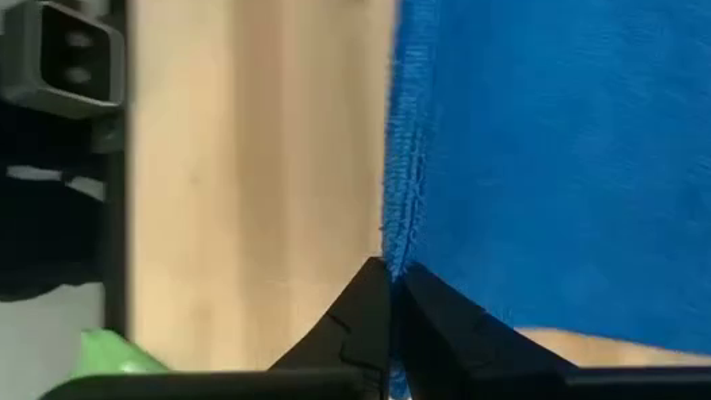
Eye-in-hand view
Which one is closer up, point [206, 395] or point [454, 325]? Point [206, 395]
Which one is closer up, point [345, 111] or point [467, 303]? Point [467, 303]
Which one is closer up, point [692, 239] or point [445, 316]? Point [445, 316]
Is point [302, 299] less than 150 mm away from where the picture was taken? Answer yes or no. No
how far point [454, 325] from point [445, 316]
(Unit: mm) About 3 mm
